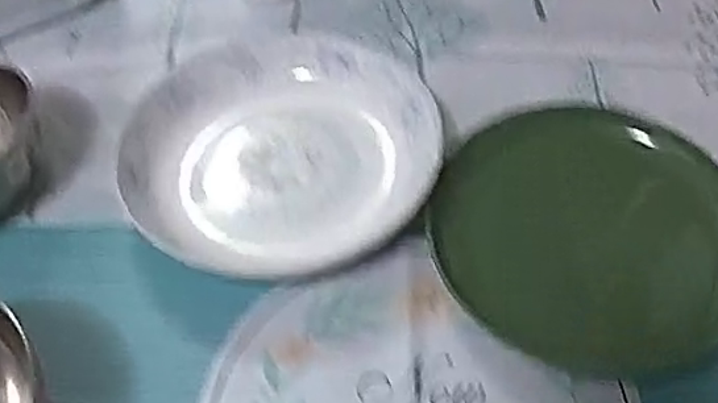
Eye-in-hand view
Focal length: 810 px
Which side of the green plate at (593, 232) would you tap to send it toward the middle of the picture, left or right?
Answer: Right.
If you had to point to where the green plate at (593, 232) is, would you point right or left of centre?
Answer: Right.
